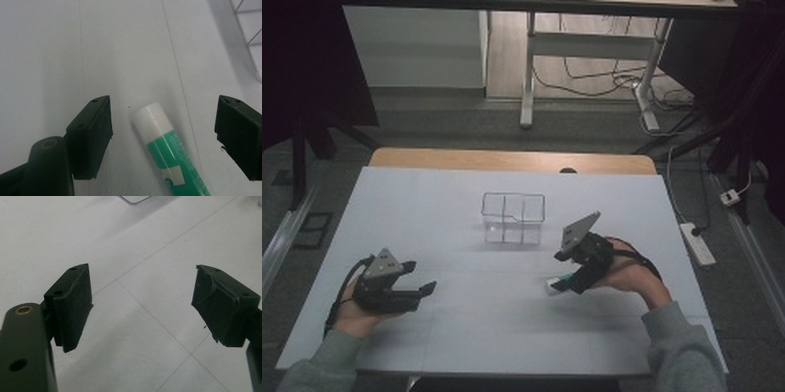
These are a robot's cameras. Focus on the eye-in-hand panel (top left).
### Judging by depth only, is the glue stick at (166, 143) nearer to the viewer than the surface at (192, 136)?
Yes.

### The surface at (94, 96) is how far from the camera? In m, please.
~0.167 meters.

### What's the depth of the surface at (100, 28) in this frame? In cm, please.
~18.8 centimeters.

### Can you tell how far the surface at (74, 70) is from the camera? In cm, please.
~17.6 centimeters.

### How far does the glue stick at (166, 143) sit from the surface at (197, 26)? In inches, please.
~5.1 inches.

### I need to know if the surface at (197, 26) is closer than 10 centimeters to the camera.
No.

